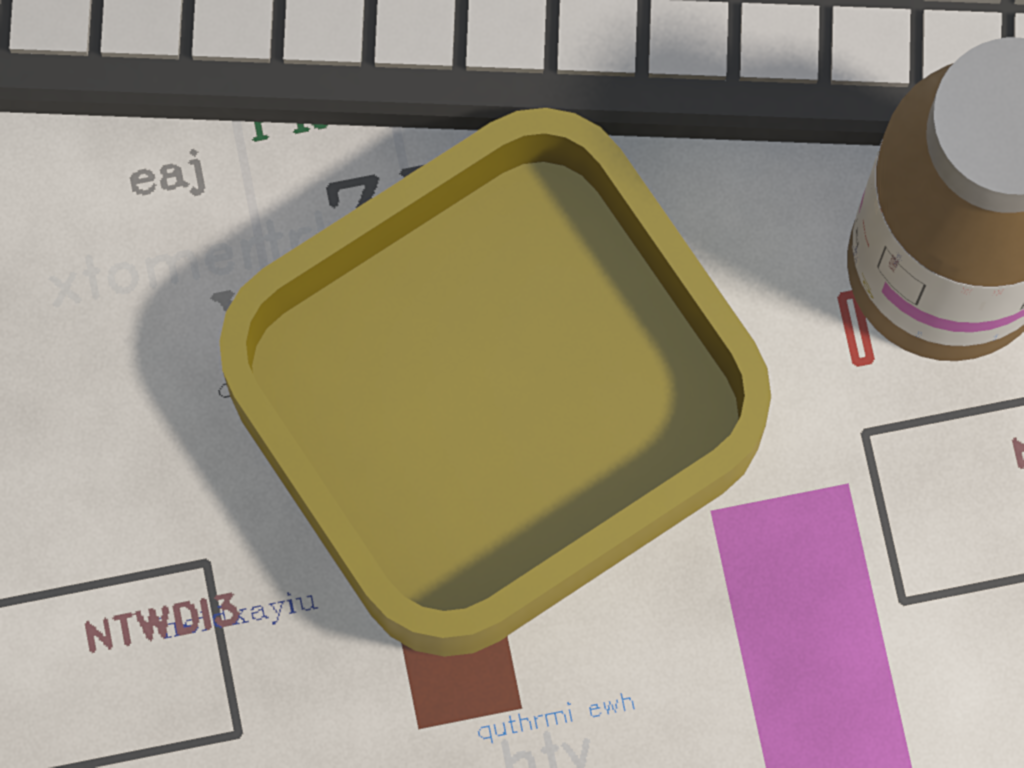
### Quick check: how far is the spot at (450, 605) from the tray at (495, 380)?
~1.9 inches.

### Give me the depth of the spot at (12, 43).
~32.9 inches.

### Is the camera more than 58 inches away from the tray at (495, 380)?
No.

### Could you estimate how far the spot at (15, 730) is from the camera?
~32.3 inches.

### Less than 18 inches from the camera: is that where the spot at (313, 246) is?
No.

### Distance of the spot at (468, 607) from the lens?
~31.6 inches.

